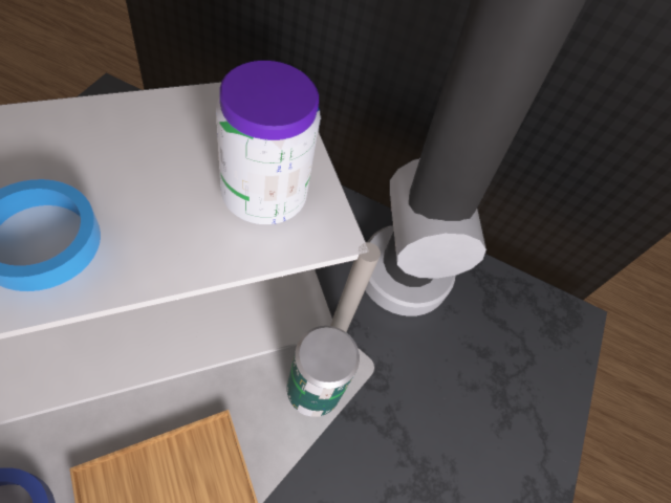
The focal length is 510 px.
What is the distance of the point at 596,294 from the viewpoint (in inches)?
68.89

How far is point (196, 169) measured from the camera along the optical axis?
50.2cm

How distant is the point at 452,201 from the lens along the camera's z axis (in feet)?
1.681

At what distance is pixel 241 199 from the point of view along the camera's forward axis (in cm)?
44.8

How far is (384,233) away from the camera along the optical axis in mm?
708

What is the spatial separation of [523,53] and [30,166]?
43.7 cm

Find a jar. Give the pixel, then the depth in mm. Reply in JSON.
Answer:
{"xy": [266, 139], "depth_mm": 384}

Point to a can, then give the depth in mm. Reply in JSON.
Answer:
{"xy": [322, 370], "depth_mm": 502}

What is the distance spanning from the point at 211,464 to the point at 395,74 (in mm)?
543

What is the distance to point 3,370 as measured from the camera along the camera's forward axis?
0.563m

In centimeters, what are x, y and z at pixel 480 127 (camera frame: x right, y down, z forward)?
(12.2, -10.4, 42.7)

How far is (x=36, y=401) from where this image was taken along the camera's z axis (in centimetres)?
55.1

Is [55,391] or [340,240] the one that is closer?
[340,240]

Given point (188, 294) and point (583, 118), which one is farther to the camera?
point (583, 118)

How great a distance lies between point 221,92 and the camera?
1.264 ft

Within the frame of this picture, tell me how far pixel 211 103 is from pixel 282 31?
0.242 metres

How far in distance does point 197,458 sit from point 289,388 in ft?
0.402

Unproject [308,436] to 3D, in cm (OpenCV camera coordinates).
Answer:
(-3.1, 21.3, 58.5)

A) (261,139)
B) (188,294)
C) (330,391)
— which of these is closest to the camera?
(261,139)
